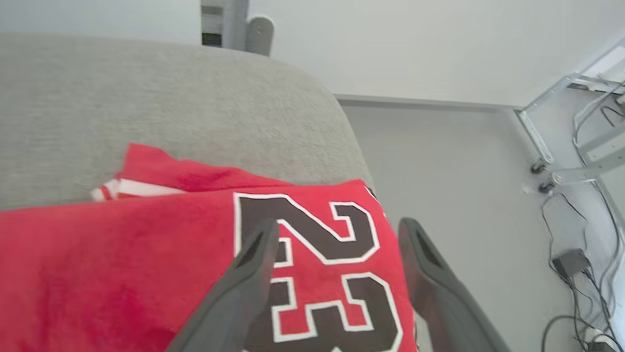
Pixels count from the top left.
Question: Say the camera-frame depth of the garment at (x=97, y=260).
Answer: 15.3 cm

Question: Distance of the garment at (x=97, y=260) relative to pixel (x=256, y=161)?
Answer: 14.1 cm

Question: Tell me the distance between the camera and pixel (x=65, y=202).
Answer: 20.8 cm

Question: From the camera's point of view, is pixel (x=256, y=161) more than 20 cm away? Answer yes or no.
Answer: yes

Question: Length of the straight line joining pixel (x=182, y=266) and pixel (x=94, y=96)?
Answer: 18.3 cm

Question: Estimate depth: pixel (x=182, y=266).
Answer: 16.7 cm

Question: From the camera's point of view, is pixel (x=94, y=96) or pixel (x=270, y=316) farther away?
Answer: pixel (x=94, y=96)

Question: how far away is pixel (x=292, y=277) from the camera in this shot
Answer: 17.7 cm

